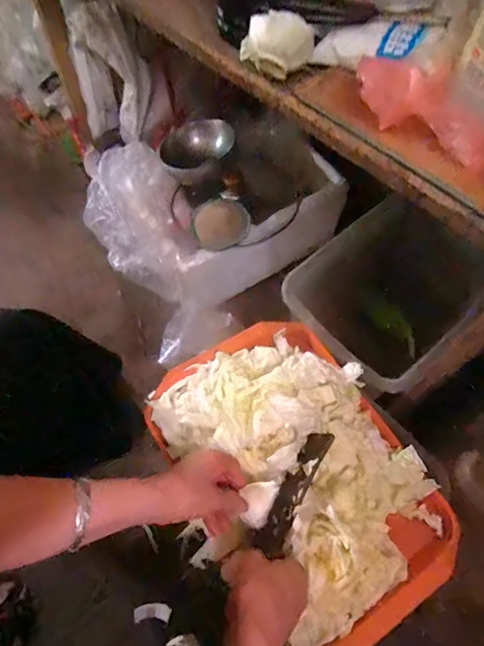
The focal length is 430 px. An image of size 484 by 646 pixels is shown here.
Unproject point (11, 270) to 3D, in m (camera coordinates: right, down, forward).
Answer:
(-0.549, -0.126, 1.029)

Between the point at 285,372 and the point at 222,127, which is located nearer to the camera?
the point at 285,372

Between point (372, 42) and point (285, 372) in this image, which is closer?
point (372, 42)

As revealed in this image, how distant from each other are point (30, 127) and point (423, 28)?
1023mm

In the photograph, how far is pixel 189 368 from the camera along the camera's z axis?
642 mm

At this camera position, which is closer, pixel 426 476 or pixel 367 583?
pixel 367 583

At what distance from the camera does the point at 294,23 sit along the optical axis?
43.0 cm

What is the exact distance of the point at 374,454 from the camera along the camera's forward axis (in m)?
0.582

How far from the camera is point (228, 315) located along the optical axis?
922mm

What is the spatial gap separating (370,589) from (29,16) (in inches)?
46.88

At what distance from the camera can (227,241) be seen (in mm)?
792

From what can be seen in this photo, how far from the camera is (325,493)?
546 mm

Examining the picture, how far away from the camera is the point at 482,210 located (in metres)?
0.401

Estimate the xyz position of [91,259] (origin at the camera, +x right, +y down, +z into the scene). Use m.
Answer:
(-0.376, -0.158, 1.081)

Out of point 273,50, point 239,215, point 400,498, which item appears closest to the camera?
point 273,50

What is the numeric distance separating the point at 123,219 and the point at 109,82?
1.118 feet

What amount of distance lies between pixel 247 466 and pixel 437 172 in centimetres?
39.4

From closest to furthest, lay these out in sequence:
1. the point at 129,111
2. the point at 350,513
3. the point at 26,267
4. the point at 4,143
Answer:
the point at 350,513, the point at 129,111, the point at 26,267, the point at 4,143

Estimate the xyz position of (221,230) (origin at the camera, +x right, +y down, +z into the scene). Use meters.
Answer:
(-0.039, -0.169, 0.792)

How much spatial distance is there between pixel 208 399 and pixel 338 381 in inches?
7.71

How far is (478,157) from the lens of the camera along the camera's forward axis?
1.327 ft

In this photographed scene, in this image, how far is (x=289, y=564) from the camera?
445mm

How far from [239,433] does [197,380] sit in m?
0.116
